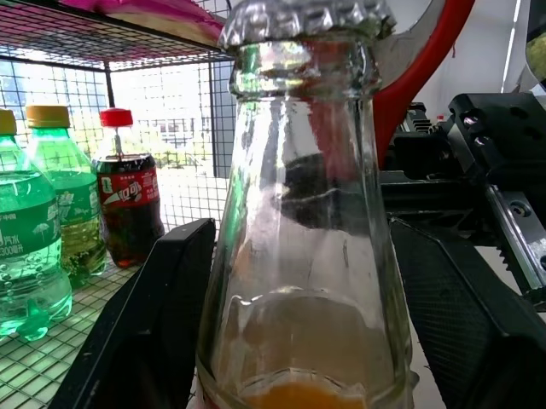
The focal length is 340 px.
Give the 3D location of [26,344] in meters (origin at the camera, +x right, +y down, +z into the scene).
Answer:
(-0.175, 0.098, 0.237)

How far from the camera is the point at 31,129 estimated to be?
27.0 centimetres

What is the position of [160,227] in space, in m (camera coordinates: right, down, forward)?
(-0.120, 0.023, 0.363)

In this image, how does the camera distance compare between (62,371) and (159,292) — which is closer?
(159,292)

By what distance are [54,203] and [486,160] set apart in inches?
10.29

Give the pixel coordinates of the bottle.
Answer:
[303,214]

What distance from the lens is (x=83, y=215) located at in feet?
0.947

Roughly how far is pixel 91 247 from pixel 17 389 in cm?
12.9

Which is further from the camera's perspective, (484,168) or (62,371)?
(62,371)

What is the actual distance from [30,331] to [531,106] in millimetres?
314

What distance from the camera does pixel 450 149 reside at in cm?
13.3

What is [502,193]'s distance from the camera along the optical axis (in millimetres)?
113

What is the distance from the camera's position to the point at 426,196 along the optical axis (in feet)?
0.396

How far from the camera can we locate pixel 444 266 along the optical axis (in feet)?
0.228

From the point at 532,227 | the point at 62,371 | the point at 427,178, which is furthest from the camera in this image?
the point at 62,371

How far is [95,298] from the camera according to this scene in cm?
29.3

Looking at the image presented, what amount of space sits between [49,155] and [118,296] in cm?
26.2

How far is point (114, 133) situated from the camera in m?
0.322
